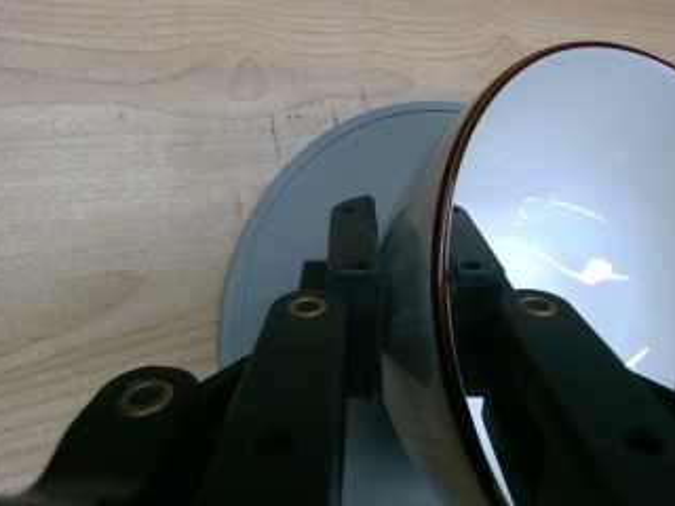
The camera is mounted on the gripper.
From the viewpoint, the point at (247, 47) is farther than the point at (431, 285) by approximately 68mm.
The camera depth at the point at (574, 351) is 64mm.
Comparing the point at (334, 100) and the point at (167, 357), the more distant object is the point at (334, 100).
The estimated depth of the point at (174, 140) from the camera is 137mm.
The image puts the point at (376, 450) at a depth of 127mm.
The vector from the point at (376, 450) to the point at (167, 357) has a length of 62mm.
